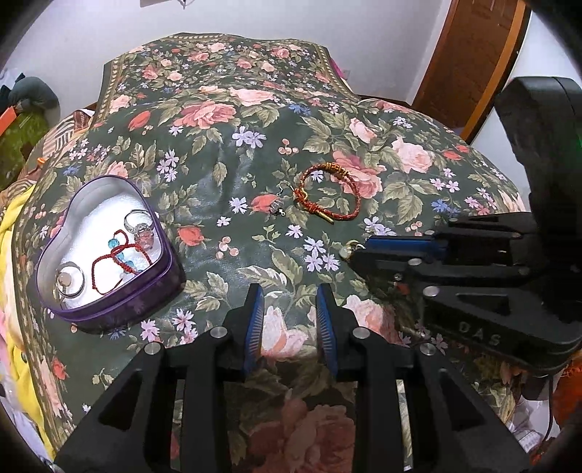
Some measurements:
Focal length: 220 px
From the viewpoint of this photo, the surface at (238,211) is 16 cm away.
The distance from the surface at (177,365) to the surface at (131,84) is 59 cm.
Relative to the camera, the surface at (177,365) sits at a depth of 6 cm.
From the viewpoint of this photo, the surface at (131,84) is 33 cm away.
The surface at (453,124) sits 139 cm from the camera.
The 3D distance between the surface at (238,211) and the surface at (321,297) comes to 9 cm.
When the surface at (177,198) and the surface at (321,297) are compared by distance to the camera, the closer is the surface at (321,297).
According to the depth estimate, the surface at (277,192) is 18 cm from the camera.
